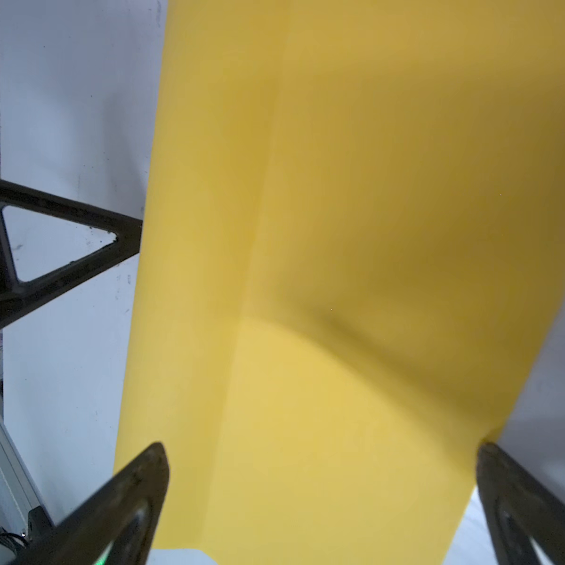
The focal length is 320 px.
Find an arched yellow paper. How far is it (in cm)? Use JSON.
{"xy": [390, 149], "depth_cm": 10.2}
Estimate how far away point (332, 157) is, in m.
0.111
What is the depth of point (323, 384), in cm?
12.5
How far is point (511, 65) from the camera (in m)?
0.083
